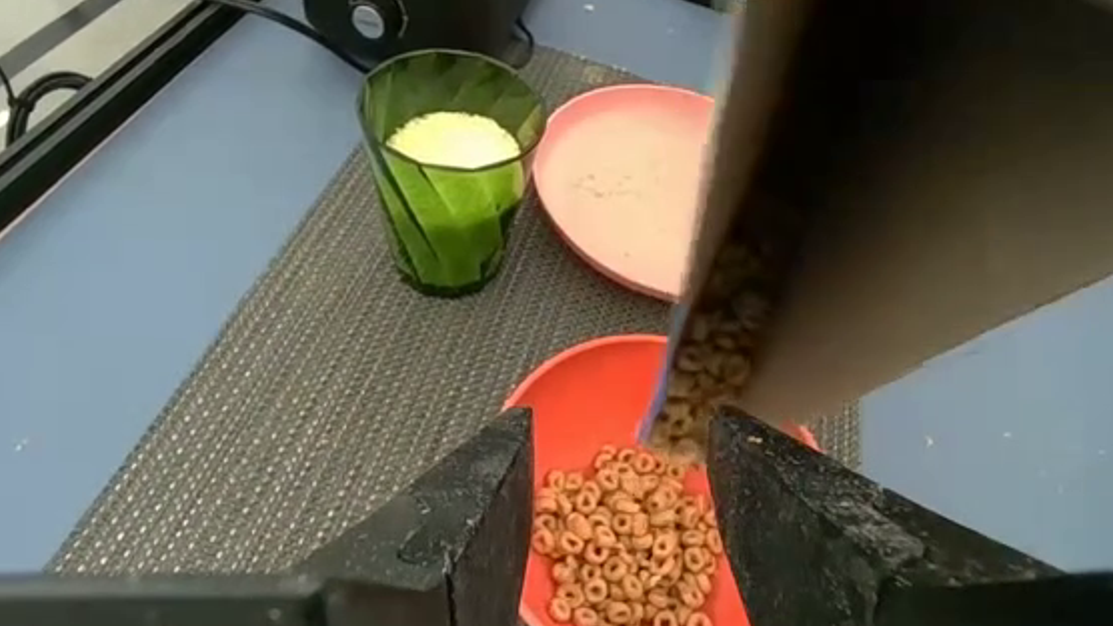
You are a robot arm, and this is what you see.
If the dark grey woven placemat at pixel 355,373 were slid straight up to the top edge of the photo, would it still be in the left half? yes
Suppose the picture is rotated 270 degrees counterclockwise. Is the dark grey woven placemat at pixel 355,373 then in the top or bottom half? top
